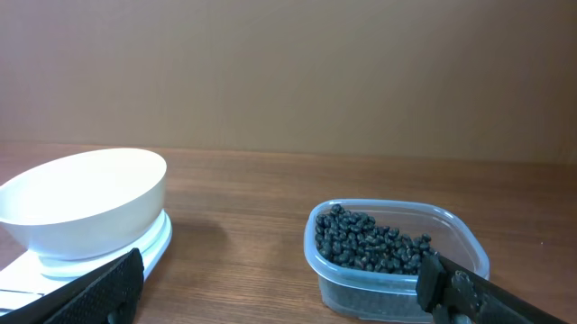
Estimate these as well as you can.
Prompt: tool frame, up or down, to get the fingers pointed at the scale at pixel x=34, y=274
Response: down

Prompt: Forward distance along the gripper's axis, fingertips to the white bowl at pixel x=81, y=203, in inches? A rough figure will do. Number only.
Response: 10

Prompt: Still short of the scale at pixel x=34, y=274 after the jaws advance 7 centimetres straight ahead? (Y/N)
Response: Y

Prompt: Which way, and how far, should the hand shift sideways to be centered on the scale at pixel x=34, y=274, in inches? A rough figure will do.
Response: 10 to the left

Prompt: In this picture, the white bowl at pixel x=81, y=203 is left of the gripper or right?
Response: left

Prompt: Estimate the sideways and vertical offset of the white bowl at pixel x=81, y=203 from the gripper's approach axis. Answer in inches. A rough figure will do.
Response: 10 to the left and 5 down

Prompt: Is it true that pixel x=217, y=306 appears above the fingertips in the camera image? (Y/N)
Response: N

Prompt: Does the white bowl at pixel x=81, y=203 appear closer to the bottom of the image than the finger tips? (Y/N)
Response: N

